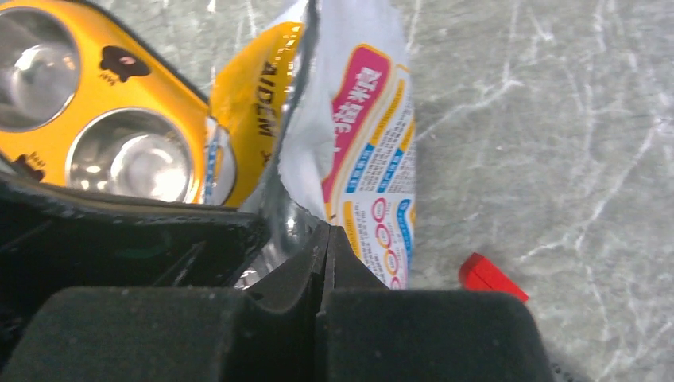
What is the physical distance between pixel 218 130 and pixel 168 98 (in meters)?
0.26

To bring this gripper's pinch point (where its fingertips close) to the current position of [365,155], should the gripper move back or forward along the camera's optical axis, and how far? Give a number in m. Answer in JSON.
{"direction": "forward", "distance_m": 0.047}

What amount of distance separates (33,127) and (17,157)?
37mm

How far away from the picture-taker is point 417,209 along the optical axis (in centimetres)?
39.5

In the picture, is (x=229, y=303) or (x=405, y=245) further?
(x=405, y=245)

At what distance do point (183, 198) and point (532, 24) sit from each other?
44.1cm

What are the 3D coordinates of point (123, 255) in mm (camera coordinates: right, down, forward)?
(-61, 18, 95)

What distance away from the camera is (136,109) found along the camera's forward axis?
0.37 m

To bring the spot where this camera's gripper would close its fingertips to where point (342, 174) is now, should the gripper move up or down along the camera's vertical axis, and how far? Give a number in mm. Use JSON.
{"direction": "up", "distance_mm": 27}

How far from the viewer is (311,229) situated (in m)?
0.14

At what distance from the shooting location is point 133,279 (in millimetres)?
101

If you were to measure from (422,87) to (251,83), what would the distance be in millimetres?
291

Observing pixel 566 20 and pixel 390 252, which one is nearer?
pixel 390 252

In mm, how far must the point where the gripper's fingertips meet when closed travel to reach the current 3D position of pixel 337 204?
41

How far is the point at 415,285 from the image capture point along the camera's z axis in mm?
393

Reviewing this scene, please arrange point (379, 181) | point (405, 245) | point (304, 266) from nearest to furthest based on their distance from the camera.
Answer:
point (304, 266) < point (379, 181) < point (405, 245)

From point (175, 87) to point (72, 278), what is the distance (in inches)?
14.29

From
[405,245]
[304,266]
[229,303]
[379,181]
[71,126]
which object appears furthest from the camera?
[71,126]

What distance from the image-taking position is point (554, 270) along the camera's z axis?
38.7cm

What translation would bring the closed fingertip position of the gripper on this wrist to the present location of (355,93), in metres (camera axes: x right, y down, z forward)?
(0.012, -0.066, 0.022)

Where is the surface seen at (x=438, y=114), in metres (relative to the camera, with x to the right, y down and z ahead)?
(0.110, -0.086, 0.399)

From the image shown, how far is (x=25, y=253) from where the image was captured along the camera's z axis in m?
0.07

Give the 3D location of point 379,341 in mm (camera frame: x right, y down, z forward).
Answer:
(3, 13, 30)

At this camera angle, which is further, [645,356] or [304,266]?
[645,356]

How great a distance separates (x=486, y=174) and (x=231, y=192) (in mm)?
317

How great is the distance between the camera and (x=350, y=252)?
4.29 inches

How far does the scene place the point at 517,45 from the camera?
398 mm
